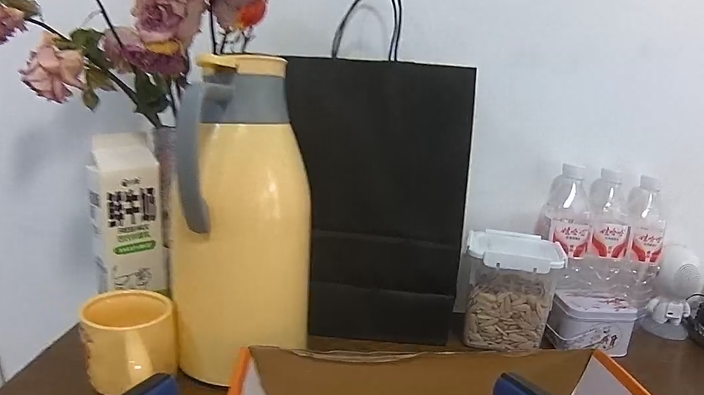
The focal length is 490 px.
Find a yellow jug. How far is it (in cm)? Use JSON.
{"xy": [242, 194], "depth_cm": 41.6}
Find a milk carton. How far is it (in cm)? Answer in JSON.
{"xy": [121, 171], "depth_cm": 49.6}
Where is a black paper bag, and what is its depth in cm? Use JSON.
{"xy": [382, 132], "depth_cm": 53.1}
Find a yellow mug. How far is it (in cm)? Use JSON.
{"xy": [136, 340], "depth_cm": 39.2}
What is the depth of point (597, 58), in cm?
57.4
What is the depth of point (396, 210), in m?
0.549
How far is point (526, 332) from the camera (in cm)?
54.7
